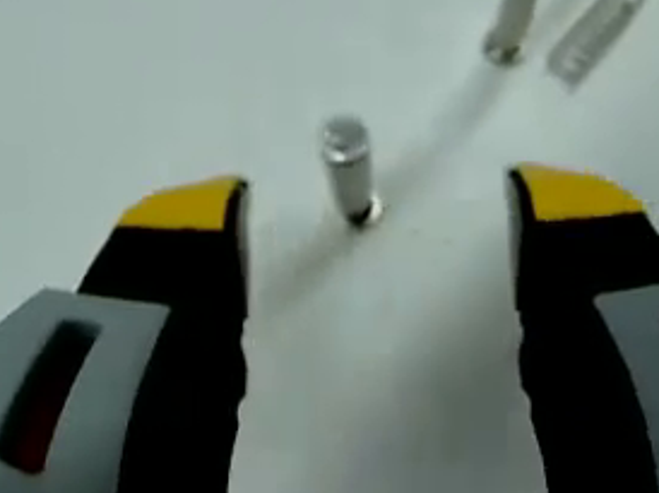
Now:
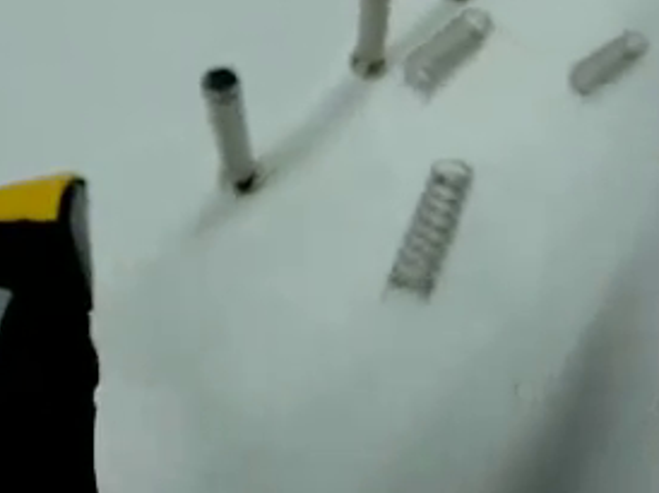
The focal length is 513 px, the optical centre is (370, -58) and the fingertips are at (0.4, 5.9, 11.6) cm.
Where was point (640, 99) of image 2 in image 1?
out of view
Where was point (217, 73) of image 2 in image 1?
[336, 127]
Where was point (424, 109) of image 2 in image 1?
[570, 103]
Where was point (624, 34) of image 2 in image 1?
out of view
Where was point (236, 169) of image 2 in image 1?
[351, 201]
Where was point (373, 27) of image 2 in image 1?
[518, 11]
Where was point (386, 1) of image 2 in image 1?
out of view
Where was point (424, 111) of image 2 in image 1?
[570, 106]
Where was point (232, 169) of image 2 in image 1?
[347, 207]
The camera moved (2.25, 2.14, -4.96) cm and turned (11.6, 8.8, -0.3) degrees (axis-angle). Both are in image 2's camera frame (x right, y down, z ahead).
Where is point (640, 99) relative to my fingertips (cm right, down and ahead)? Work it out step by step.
Same point in image 1: out of view, so can't triangulate
Depth: about 21.7 cm
Right of the camera: about 13.2 cm
Down from the camera: about 7.7 cm
Offset = (right, down, depth) - fingertips = (13.2, 7.7, 21.7) - (0.4, 5.9, 11.6) = (12.8, 1.8, 10.1) cm
Between the fingers? no
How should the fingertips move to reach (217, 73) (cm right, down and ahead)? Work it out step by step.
Same point in image 1: (336, 127)
Lens distortion: small
Corrected for the turn = (336, 127) rotated by (-11.6, -8.8, 0.3) degrees = (246, 262)
Parallax in y = 262 - 73 = 189 px
Pixels from centre = 262 - (-58) = 320 px
Depth = (focal length * move down - pixels from centre * move ahead) / parallax = (513 * 2.14 - 320 * (-4.96)) / 189 = (1097.82 - (-1587.2)) / 189 = 2685.02 / 189 = 14.2 cm
Right of the camera: about -4.5 cm
Down from the camera: about 3.8 cm
Offset = (right, down, depth) - fingertips = (-4.5, 3.8, 14.2) - (0.4, 5.9, 11.6) = (-4.9, -2.1, 2.6) cm
Between the fingers? no
